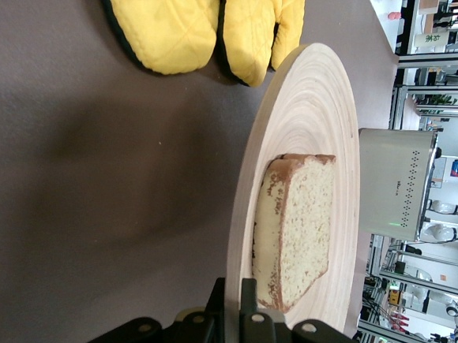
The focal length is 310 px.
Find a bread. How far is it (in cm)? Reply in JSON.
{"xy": [303, 229], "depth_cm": 19.7}
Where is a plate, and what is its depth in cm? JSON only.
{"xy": [306, 102], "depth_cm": 21.9}
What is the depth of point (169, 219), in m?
0.232
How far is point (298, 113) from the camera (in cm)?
21.3
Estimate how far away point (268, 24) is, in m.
0.263
